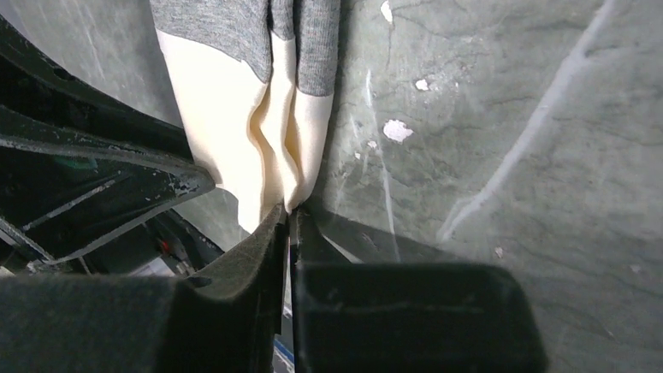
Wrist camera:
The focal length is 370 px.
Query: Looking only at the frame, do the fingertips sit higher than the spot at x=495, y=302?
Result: yes
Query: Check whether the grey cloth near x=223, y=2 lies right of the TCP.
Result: no
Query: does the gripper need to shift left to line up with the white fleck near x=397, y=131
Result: no
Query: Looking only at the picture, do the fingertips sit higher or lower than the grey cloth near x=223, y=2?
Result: lower
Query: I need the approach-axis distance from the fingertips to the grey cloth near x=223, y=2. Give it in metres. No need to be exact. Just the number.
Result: 0.02
